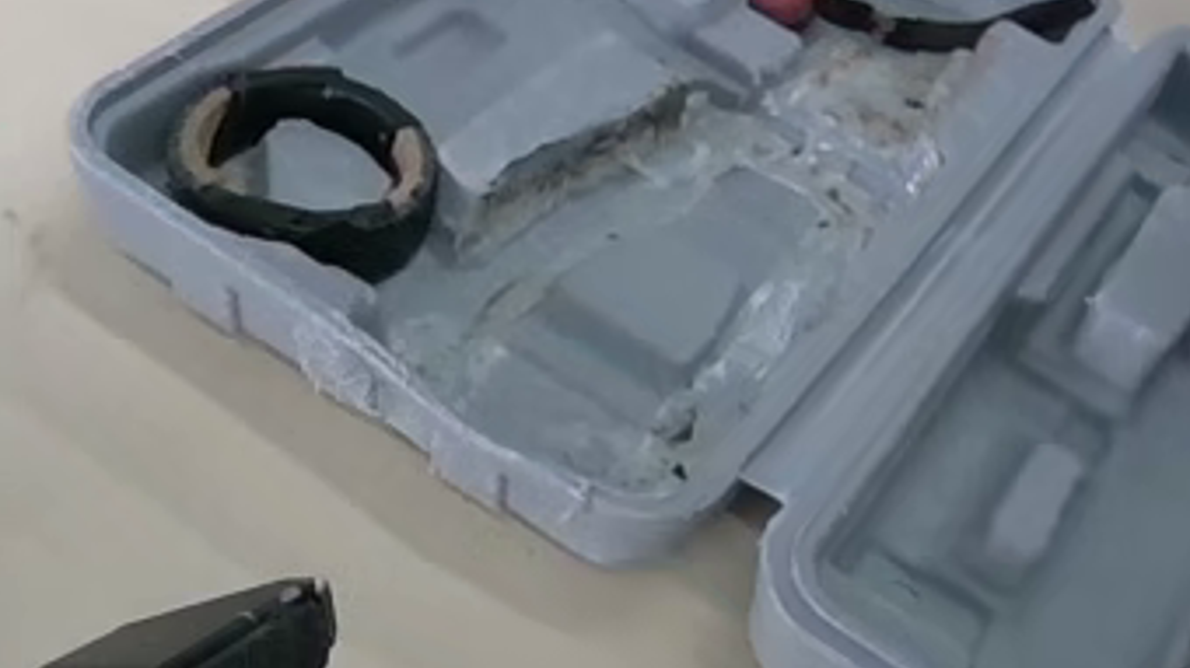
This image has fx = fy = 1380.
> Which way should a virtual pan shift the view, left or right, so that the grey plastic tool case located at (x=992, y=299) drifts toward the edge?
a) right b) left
b
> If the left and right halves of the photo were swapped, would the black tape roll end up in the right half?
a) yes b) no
a
